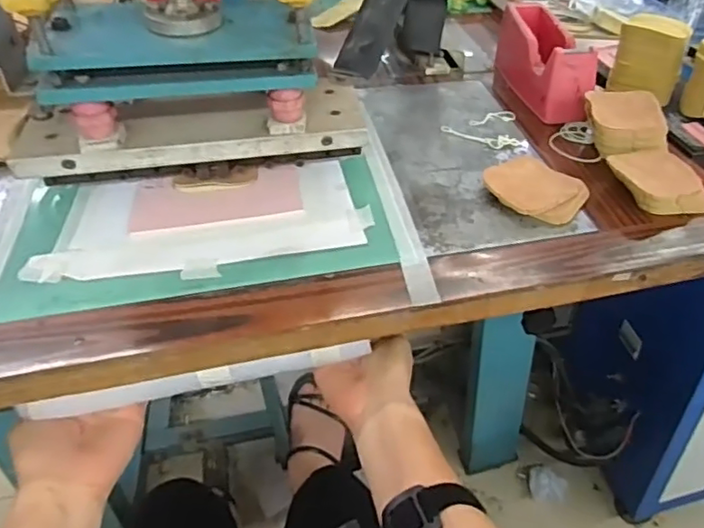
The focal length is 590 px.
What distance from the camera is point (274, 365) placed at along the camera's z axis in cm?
53.2

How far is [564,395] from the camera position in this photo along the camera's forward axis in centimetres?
112.4

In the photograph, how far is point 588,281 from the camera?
0.507 m

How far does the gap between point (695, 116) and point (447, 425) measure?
859mm

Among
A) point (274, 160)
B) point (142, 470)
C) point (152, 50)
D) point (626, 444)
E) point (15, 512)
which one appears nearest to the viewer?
point (15, 512)

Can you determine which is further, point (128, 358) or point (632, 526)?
point (632, 526)

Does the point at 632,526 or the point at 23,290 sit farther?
the point at 632,526

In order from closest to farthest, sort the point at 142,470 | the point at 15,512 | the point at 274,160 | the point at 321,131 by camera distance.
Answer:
1. the point at 15,512
2. the point at 321,131
3. the point at 274,160
4. the point at 142,470

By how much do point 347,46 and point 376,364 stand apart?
37.6 centimetres

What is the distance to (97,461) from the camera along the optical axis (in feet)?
1.618

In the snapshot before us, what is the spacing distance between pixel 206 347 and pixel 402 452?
0.169 m

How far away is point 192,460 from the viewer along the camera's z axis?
1228 millimetres

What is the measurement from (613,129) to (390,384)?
0.368 m

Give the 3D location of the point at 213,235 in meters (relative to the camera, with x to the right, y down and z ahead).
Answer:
(-0.120, -0.029, 0.564)

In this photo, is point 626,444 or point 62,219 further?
point 626,444

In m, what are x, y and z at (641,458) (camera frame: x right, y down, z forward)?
(0.498, 0.330, 0.988)

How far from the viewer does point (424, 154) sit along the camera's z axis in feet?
2.162

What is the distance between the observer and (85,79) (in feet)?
1.684

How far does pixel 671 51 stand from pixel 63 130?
0.648 metres

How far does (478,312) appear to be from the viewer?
0.505 m

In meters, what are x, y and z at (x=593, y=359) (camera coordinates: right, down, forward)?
(0.439, 0.171, 1.038)

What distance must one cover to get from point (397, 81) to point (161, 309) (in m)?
0.476

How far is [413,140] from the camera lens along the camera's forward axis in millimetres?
684
